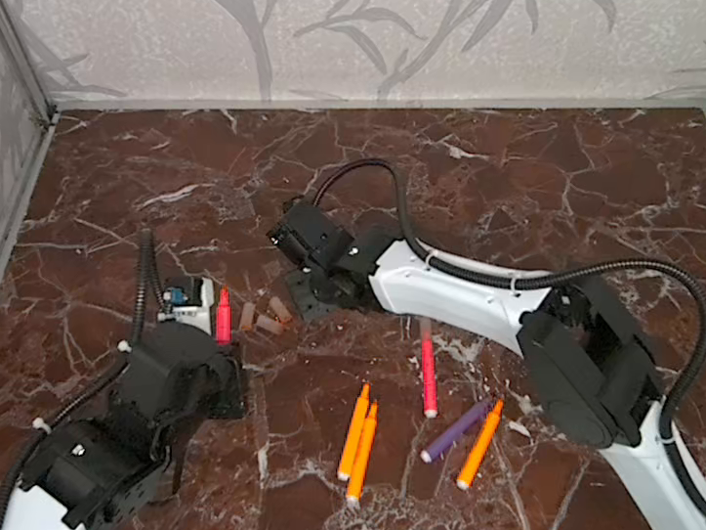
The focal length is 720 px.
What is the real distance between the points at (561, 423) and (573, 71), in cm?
76.7
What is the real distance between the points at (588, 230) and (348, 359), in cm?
41.3
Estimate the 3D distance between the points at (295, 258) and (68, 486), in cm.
32.7
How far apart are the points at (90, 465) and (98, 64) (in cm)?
80.4
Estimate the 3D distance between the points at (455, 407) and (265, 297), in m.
0.29
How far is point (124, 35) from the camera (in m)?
1.17
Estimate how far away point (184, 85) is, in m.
1.25
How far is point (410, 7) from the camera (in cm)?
113.6
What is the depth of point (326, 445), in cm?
87.4
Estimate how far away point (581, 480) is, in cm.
84.8
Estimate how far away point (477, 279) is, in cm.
62.7
